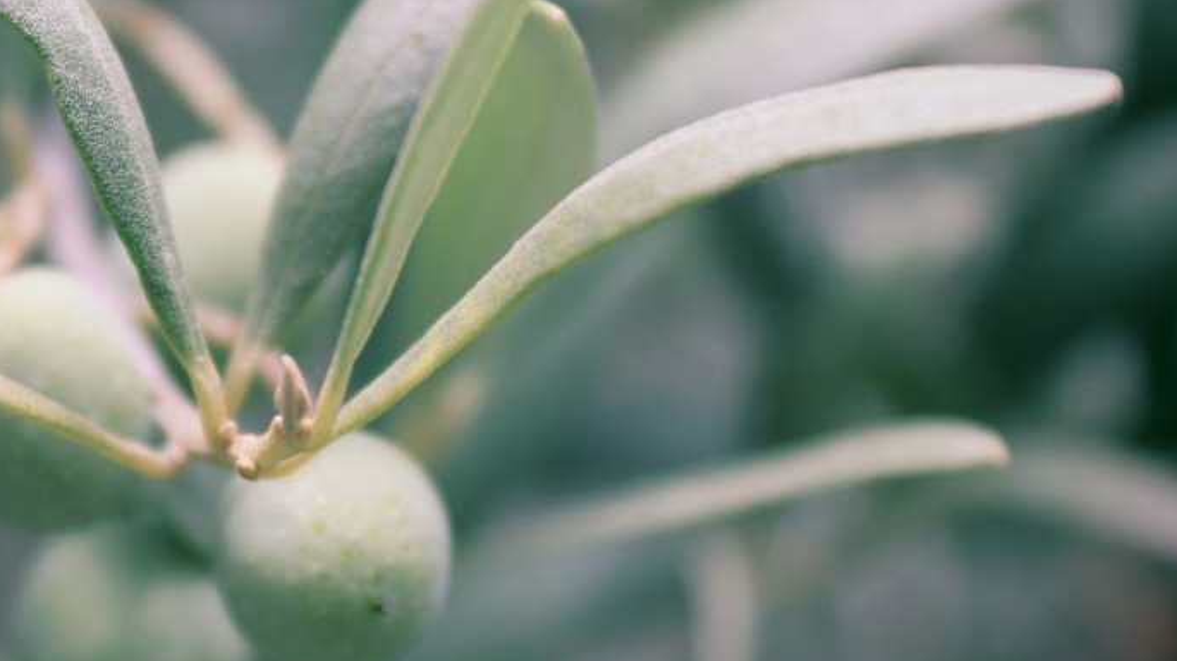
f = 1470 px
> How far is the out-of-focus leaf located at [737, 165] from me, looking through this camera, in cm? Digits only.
7.4
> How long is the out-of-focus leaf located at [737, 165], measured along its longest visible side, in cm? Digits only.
4.3
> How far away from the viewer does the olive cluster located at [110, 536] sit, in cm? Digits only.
10.1
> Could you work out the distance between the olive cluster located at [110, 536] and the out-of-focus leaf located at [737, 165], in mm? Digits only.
52
